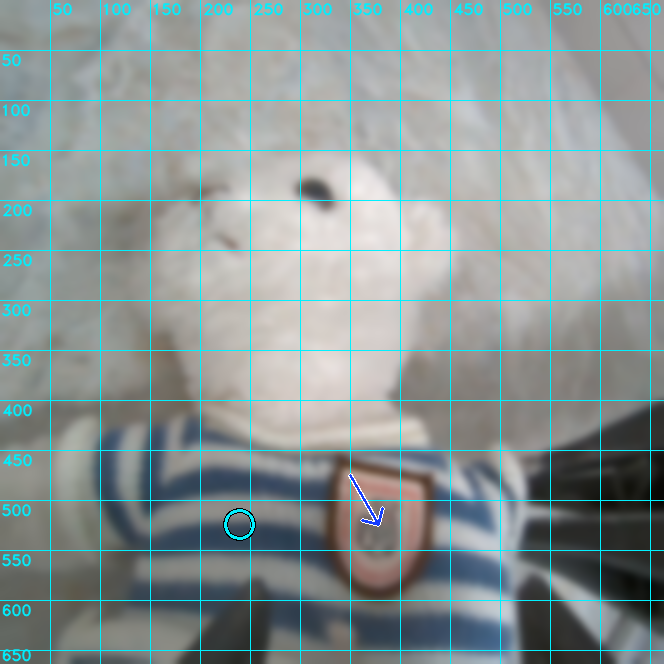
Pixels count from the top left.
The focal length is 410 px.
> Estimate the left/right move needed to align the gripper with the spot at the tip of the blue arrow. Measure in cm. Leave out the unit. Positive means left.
0.3
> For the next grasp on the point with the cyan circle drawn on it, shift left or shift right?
left
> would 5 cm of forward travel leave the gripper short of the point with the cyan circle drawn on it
No
